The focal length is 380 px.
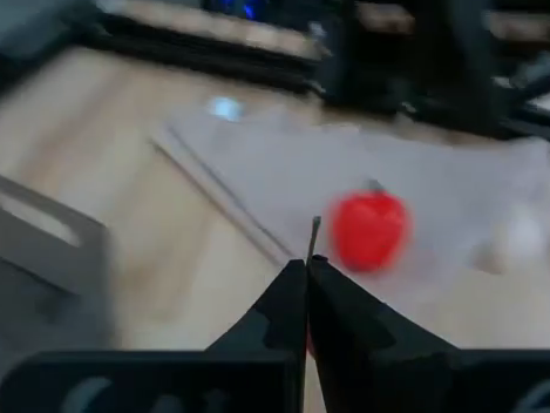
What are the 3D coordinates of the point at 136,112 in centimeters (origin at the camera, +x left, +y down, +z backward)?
(14.3, -9.7, -38.9)

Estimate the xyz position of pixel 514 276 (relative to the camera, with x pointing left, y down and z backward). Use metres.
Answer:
(-0.195, 0.057, -0.309)

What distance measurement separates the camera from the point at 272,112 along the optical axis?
40.2 cm

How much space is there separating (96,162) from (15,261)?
11.2cm

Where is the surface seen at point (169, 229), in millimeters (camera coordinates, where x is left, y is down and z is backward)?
(81, 18, -291)

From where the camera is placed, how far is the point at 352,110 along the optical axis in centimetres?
44.8

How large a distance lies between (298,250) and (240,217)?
5.5 centimetres

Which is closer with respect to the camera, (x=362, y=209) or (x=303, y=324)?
(x=303, y=324)

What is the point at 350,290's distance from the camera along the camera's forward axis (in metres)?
0.08

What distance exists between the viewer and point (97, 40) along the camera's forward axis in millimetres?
458

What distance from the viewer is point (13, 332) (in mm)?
221

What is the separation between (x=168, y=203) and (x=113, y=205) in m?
0.04

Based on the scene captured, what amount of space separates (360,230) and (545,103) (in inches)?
15.50

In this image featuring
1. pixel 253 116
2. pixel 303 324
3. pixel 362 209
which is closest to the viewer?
pixel 303 324

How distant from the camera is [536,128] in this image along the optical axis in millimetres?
451

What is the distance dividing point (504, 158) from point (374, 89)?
16.0 centimetres

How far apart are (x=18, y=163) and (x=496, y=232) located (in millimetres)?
418

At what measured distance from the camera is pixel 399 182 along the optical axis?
36.2cm

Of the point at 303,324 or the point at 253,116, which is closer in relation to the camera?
the point at 303,324

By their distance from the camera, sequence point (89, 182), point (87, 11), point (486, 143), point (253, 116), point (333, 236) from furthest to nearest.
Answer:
point (87, 11), point (486, 143), point (253, 116), point (89, 182), point (333, 236)

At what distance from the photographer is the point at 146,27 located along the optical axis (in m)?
0.49

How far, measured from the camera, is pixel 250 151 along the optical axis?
35.2 cm
